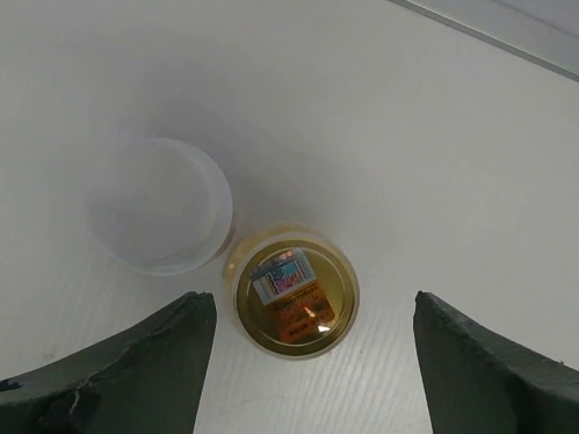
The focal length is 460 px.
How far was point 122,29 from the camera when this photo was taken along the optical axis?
23.2 cm

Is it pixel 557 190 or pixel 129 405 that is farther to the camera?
pixel 557 190

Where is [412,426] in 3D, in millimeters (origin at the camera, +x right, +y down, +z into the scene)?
(65, 111, 231)

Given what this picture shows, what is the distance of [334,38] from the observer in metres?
0.241

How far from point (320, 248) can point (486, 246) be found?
0.467 feet

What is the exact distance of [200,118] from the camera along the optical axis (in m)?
0.232

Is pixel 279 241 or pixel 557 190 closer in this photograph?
pixel 279 241

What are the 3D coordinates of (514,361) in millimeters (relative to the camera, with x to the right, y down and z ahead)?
(43, 28, 83)

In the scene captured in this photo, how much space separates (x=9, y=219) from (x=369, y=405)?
7.88 inches

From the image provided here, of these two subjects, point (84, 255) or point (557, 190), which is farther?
point (557, 190)

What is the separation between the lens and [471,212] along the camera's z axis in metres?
0.241

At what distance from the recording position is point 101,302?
22.3cm

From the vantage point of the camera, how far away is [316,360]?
9.03 inches

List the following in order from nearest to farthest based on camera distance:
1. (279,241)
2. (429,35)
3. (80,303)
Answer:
(279,241) → (80,303) → (429,35)

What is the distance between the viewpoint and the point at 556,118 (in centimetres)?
24.9

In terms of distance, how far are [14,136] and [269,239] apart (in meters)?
0.160

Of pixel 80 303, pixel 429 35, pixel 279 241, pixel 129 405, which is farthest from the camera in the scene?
pixel 429 35

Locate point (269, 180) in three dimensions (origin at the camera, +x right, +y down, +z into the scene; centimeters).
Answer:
(-1.0, -1.8, 23.4)

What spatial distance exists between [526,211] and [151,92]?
0.207 meters

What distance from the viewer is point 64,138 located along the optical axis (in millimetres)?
226

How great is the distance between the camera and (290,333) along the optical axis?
136 mm

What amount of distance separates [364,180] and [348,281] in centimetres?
10.7

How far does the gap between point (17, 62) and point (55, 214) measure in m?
0.075
